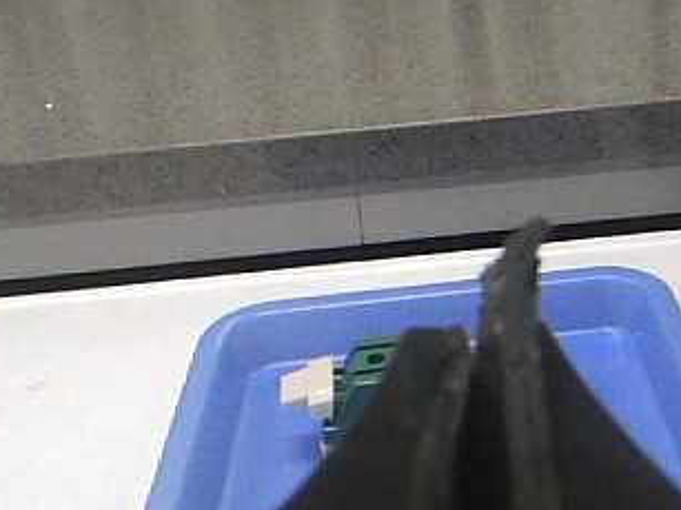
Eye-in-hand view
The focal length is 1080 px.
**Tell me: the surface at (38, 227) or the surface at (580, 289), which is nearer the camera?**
The surface at (580, 289).

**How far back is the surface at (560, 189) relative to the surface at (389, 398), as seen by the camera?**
Approx. 0.613 meters.

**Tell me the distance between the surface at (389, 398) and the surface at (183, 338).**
Approx. 0.589 meters.

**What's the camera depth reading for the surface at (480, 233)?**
Approx. 0.737 meters.

